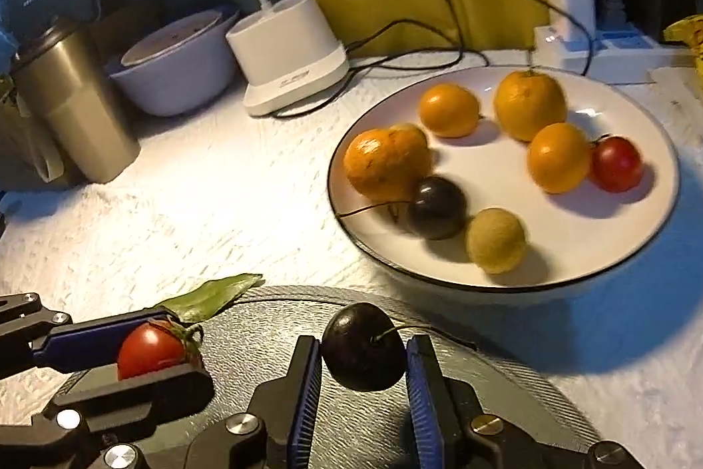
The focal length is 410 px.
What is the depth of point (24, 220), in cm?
35.9
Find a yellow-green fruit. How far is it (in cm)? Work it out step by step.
Location: (496, 240)
Edges: (480, 210), (511, 271)
Size in pixels = sqrt((511 - 480)^2 + (271 - 210)^2) = 68 px
Actual size ≈ 2.8 cm
Distance from the camera = focal length * actual size / size in pixels = 410 * 2.8 / 68 = 16.9 cm
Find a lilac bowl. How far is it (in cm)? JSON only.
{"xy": [171, 70], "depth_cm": 33.4}
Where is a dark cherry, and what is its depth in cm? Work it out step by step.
Location: (364, 356)
Edges: (342, 308), (383, 390)
Size in pixels = sqrt((383 - 342)^2 + (390 - 308)^2) = 92 px
Actual size ≈ 2.8 cm
Distance from the camera = focal length * actual size / size in pixels = 410 * 2.8 / 92 = 12.5 cm
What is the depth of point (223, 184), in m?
0.28
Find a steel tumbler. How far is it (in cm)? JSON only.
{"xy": [72, 110], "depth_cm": 28.8}
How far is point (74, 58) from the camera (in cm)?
26.7
